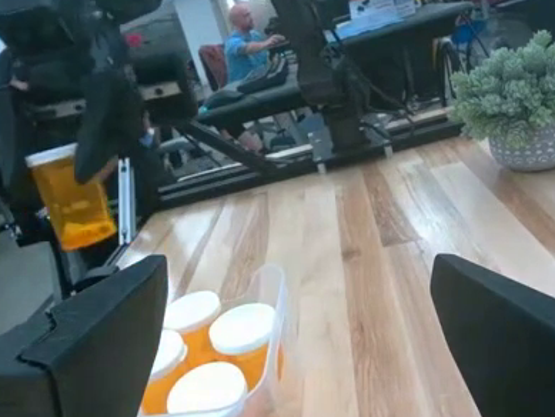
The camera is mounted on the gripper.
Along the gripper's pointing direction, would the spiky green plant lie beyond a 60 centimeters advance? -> Nope
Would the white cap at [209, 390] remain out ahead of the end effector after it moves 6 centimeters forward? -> Yep
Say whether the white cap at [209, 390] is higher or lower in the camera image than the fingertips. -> Lower
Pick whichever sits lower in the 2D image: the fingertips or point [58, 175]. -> The fingertips
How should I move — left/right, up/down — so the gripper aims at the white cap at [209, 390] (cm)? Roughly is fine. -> 4 left, then 14 down
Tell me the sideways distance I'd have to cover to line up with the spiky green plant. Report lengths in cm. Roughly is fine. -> 26 right
